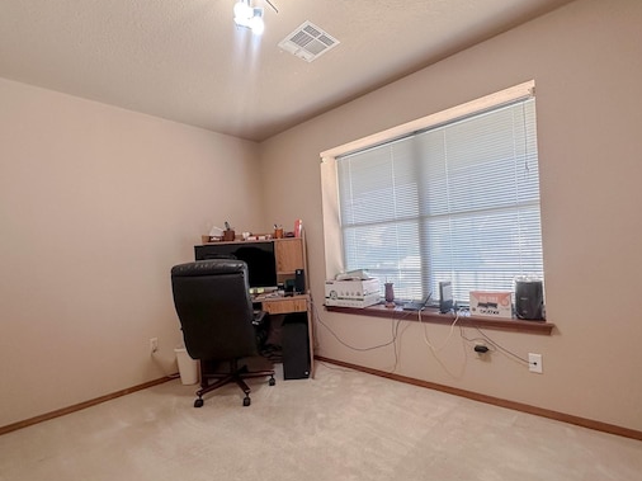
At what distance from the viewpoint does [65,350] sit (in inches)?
98.1

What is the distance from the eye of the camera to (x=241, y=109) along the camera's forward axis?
3100 millimetres

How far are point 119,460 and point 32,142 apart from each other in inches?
93.7

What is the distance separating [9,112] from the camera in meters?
2.40

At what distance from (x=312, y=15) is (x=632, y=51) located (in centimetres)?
176

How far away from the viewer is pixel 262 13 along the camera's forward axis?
1.83 m

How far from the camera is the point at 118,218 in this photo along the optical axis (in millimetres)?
2864

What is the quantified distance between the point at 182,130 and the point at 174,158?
322mm

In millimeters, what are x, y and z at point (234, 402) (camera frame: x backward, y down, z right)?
(-2434, 1296, -686)

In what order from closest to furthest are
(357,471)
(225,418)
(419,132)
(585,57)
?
1. (357,471)
2. (585,57)
3. (225,418)
4. (419,132)

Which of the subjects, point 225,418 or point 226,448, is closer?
point 226,448

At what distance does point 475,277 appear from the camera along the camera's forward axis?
8.13 ft

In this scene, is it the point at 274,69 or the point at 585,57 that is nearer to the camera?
the point at 585,57

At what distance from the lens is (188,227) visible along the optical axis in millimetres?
3322

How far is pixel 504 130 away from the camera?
7.59 feet

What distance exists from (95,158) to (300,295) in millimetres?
2188

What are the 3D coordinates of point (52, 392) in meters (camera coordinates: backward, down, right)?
(-2.40, 1.19, -2.08)

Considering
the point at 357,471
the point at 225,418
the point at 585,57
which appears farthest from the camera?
the point at 225,418

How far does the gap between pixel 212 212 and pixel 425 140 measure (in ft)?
7.60

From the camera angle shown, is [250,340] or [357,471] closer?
[357,471]

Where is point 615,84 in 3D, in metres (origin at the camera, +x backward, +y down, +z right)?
(-1.75, -0.85, 1.63)

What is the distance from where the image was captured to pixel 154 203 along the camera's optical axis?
309 cm

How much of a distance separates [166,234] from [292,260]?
128 cm
